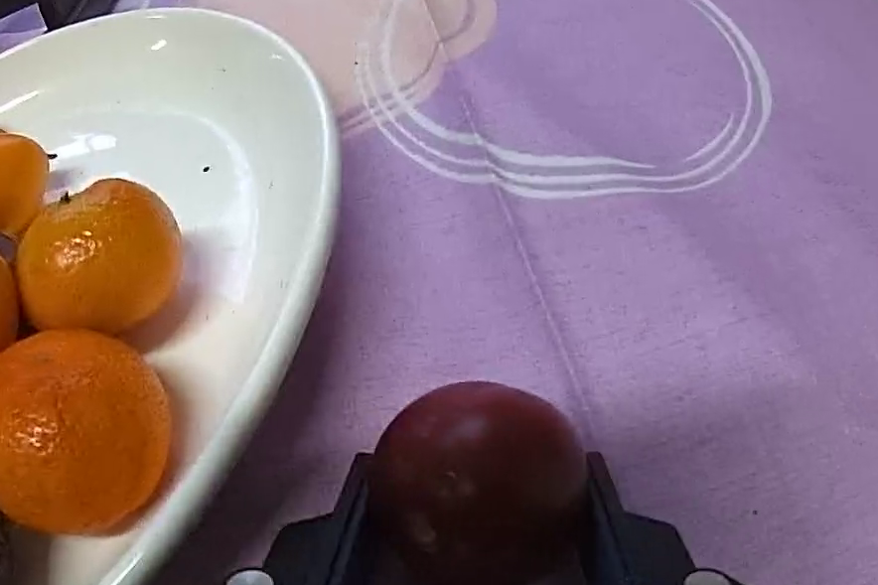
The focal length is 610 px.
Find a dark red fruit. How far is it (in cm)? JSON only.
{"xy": [476, 477], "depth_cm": 9.4}
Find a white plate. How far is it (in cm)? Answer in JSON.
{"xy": [200, 105], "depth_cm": 18.2}
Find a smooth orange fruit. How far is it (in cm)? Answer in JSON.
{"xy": [68, 419], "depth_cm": 8.8}
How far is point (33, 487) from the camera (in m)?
0.084
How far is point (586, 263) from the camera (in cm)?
14.9
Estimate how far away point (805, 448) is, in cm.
12.2
